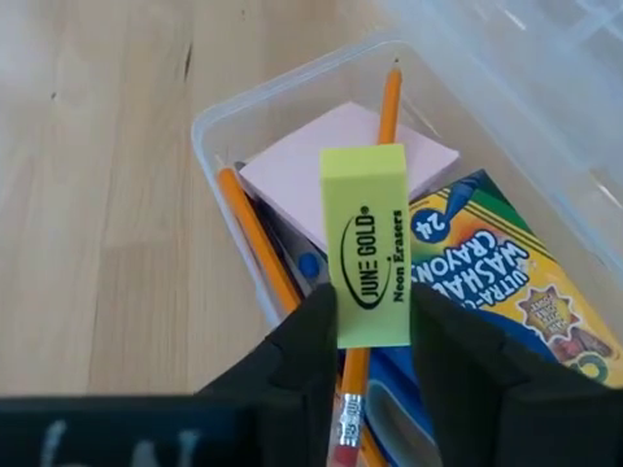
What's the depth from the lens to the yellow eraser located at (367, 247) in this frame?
approximately 10.1 cm
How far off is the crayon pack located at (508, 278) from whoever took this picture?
approximately 15.8 cm
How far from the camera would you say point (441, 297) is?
approximately 9.4 cm
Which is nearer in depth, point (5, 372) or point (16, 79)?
point (5, 372)
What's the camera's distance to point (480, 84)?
approximately 23.8 cm
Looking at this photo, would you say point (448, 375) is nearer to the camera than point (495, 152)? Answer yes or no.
yes
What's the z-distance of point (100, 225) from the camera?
approximately 23.1 cm
